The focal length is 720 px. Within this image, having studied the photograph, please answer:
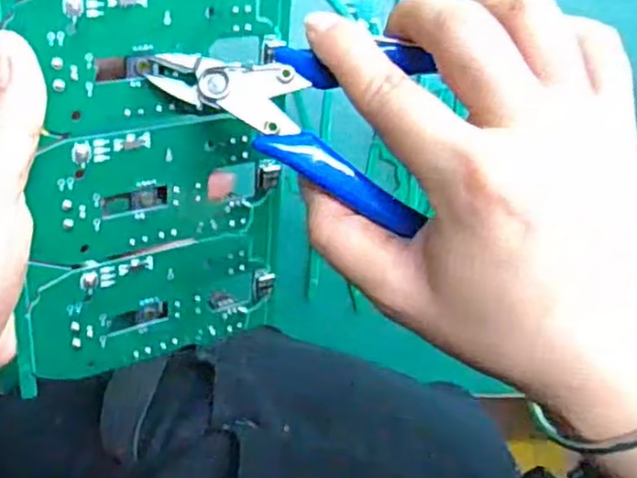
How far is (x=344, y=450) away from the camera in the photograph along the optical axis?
319mm

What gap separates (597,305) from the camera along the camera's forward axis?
22.2 centimetres

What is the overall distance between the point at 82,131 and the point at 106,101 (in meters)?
0.01

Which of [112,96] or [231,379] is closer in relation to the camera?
[112,96]

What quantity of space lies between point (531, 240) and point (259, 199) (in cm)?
11.4

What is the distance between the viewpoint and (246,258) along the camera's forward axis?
0.957 feet

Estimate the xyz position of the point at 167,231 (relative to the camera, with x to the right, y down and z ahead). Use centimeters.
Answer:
(-5.7, -0.3, 26.4)

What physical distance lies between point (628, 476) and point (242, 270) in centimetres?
14.9

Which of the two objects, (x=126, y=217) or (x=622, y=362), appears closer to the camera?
(x=622, y=362)

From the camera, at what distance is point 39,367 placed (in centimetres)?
25.4

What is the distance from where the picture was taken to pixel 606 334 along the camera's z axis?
22.1 cm

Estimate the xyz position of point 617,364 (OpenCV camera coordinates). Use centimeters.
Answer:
(8.5, 3.6, 22.3)

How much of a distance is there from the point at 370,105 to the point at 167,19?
0.07 m

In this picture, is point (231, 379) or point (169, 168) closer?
point (169, 168)

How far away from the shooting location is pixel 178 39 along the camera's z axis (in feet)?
0.78

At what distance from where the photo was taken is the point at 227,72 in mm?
236

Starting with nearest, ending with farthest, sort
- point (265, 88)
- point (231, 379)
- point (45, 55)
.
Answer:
point (45, 55) < point (265, 88) < point (231, 379)

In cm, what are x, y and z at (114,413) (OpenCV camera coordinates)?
(-9.7, 8.2, 33.8)

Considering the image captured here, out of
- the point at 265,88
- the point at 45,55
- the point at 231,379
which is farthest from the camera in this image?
the point at 231,379

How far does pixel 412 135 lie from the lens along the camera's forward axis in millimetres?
209

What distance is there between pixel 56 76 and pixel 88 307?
0.283 ft

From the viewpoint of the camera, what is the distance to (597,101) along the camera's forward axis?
8.93 inches

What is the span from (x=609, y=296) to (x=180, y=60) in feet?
0.50
